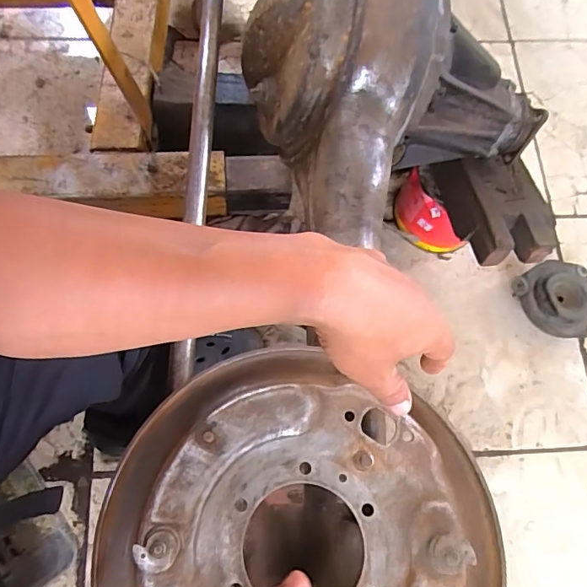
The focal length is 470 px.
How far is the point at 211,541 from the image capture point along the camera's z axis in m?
0.350

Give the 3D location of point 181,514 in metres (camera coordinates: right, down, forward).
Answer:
(-0.085, 0.167, 0.351)

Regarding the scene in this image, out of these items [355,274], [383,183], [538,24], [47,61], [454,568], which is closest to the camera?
[355,274]

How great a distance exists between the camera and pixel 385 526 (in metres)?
0.368

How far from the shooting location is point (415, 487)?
0.379 m

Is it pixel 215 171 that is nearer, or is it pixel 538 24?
pixel 215 171

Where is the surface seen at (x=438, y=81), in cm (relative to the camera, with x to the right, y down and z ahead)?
(14.8, -21.7, 48.7)

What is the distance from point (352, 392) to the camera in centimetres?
40.0

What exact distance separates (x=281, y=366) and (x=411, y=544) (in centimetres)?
16.9

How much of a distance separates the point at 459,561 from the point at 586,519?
0.519 metres

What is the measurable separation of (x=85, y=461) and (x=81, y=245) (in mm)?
566

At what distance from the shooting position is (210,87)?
1.604 ft

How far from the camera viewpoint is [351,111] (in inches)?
18.27

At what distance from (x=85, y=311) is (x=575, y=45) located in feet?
3.765

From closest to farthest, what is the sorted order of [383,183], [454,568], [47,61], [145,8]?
[454,568]
[383,183]
[145,8]
[47,61]

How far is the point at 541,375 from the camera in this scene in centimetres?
79.4

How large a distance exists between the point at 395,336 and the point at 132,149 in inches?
20.72

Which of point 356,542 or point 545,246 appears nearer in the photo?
point 356,542

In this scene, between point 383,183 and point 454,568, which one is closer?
point 454,568

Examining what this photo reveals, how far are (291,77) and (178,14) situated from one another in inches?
23.10

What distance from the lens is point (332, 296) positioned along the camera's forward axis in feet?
0.796

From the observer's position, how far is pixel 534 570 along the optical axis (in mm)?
703

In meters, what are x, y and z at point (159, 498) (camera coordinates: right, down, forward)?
(-0.102, 0.156, 0.351)
